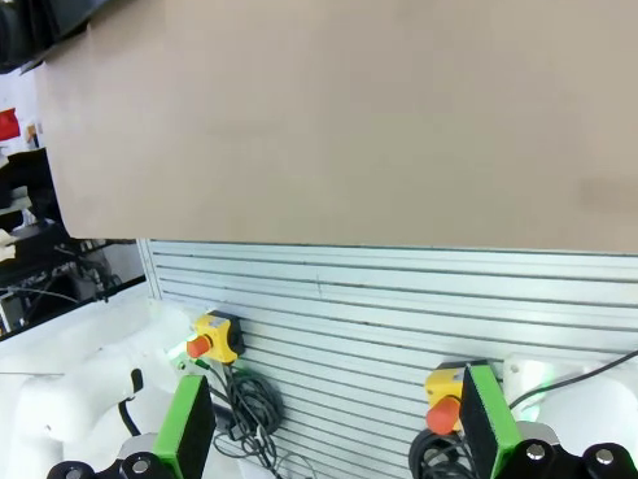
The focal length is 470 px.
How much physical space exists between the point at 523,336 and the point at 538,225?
233 mm

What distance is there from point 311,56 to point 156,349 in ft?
2.224

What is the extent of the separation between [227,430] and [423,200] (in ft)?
2.539

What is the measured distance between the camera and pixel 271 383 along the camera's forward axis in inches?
34.93

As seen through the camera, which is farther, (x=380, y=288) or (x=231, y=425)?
(x=231, y=425)

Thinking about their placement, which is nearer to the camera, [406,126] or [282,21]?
[406,126]

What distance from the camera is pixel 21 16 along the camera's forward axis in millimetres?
590

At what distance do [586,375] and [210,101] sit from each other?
1.819 ft

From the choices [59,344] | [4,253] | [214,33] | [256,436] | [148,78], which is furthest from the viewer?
[4,253]

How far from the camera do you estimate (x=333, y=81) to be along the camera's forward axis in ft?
1.441

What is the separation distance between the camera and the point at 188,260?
3.058 feet

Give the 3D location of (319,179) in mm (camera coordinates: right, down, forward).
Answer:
(1, -62, 487)

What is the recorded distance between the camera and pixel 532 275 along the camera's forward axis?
51.3 centimetres

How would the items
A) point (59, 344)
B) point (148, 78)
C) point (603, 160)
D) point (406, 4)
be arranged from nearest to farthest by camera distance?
point (603, 160) → point (406, 4) → point (148, 78) → point (59, 344)

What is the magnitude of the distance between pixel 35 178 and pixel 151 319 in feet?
4.022

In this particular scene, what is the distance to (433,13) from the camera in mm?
359

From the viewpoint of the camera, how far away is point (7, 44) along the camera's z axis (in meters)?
0.603

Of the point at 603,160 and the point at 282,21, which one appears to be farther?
the point at 282,21

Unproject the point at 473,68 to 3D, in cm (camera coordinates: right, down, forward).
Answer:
(12.6, -14.1, 35.5)

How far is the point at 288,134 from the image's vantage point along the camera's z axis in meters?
0.493

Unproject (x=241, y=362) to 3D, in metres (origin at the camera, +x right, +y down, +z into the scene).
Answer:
(-0.157, 0.249, 0.928)

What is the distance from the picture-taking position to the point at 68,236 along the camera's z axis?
2.856 meters

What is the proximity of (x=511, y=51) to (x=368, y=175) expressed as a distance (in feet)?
0.591
